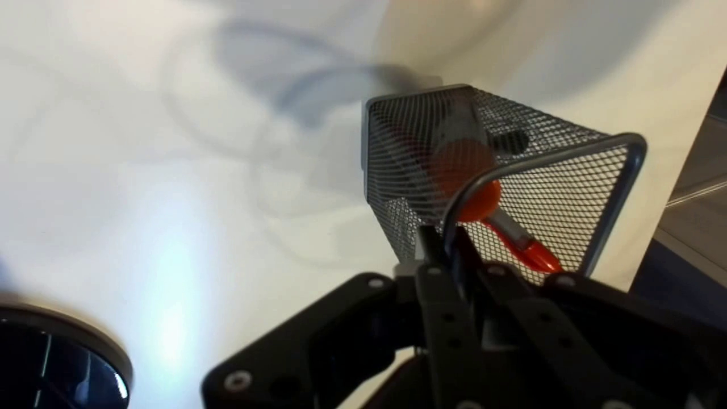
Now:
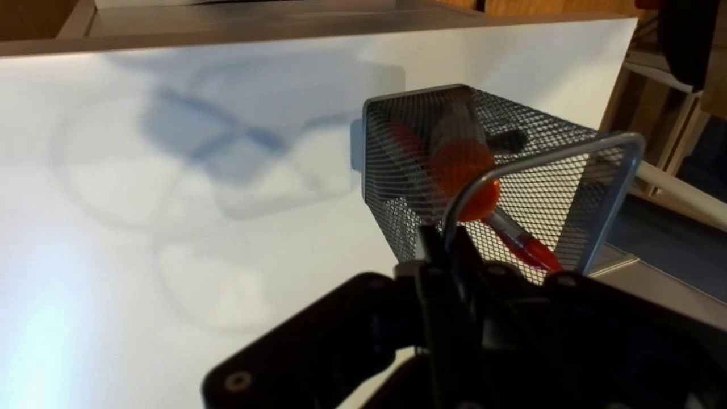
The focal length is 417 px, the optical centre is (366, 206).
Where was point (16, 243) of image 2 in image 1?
[70, 150]
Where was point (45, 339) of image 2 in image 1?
[125, 246]
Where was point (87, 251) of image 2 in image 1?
[139, 156]
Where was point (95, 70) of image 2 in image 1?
out of view
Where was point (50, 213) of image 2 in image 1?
[92, 115]
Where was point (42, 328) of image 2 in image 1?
[119, 236]
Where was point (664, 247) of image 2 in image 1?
out of view
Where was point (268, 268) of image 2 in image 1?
[331, 169]
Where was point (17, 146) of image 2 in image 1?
[37, 40]
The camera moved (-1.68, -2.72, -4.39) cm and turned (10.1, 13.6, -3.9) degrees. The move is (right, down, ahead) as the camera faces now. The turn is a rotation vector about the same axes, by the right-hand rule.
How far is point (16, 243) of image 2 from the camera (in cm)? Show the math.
Match in image 1: (70, 150)
Lens distortion: small
Without the rotation = (70, 150) rotated by (-10.1, -13.6, 3.9) degrees = (-103, 191)
Shift in x = -103 - 16 = -119 px
Pixels from centre = -103 - 366 = -469 px
Depth = (focal length × move right - pixels from centre × move ahead) / shift = (417 × (-1.68) - (-469) × (-4.39)) / (-119) = (-700.56 - 2058.91) / (-119) = -2759.47 / (-119) = 23.2 cm
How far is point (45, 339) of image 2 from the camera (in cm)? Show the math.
Match in image 1: (125, 246)
Lens distortion: small
Without the rotation = (125, 246) rotated by (-10.1, -13.6, 3.9) degrees = (-49, 314)
Shift in x = -49 - 45 = -94 px
Pixels from centre = -49 - 366 = -415 px
Depth = (focal length × move right - pixels from centre × move ahead) / shift = (417 × (-1.68) - (-415) × (-4.39)) / (-94) = (-700.56 - 1821.85) / (-94) = -2522.41 / (-94) = 26.8 cm
